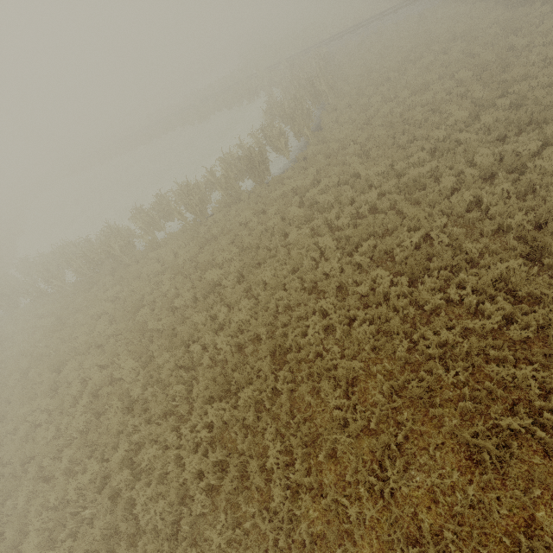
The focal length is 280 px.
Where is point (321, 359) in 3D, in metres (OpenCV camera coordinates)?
(1.17, 2.13, 7.15)

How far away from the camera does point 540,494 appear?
4.35m

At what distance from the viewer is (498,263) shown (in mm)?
6605

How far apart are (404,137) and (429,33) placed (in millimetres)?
13701

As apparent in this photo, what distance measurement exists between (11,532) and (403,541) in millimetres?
10423

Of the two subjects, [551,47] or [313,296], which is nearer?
[313,296]

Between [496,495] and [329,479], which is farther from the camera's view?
[329,479]

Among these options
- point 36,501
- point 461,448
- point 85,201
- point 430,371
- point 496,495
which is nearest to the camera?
point 496,495

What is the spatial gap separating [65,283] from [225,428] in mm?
15148

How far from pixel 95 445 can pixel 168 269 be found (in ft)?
23.1

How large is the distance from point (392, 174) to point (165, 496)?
12.5 metres

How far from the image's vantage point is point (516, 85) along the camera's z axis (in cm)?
1059

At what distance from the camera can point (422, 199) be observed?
967 centimetres

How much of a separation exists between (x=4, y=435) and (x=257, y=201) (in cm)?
1454

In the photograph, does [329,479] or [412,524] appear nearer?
[412,524]

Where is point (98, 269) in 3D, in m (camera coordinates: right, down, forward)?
(-10.67, -0.44, 16.61)

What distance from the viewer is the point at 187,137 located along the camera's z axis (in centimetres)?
3253

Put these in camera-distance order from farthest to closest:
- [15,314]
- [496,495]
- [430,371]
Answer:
[15,314]
[430,371]
[496,495]

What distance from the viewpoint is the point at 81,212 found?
31.9 meters

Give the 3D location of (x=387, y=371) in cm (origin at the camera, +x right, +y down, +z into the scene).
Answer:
(269, 229, 669)

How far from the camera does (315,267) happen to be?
9.87m

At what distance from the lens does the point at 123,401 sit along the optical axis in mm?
9445

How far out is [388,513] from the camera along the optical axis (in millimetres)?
5129
